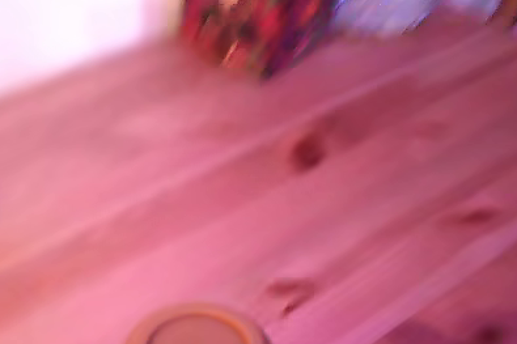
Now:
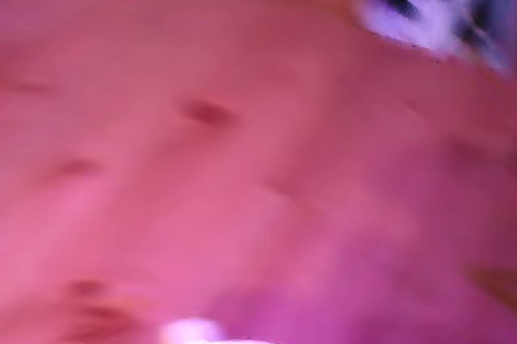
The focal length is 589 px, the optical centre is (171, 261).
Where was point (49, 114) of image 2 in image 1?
[447, 160]
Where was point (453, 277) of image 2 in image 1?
out of view
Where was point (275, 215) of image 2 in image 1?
out of view
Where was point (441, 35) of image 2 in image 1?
out of view
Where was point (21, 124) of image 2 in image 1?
[419, 162]
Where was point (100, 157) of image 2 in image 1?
[500, 215]
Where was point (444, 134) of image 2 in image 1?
out of view
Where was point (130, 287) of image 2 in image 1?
out of view
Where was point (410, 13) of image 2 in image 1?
out of view
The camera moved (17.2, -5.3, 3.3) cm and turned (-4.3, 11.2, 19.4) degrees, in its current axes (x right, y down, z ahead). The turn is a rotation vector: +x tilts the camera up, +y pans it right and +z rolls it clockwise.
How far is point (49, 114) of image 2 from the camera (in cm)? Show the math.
Same point in image 1: (447, 160)
Lens distortion: small
Corrected for the turn = (447, 160) rotated by (4.3, -11.2, -19.4) degrees = (270, 58)
Shift in x = 270 − 49 = 221 px
Pixels from centre = 270 − 171 = 99 px
Depth = (focal length × move right − pixels from centre × move ahead) ÷ shift = (589 × 17.2 − 99 × 3.3) ÷ 221 = (10130.8 − 326.7) ÷ 221 = 9804.1 ÷ 221 = 44.4 cm
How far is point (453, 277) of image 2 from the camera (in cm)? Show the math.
Same point in image 1: out of view, so can't triangulate
Depth ≈ 35.4 cm
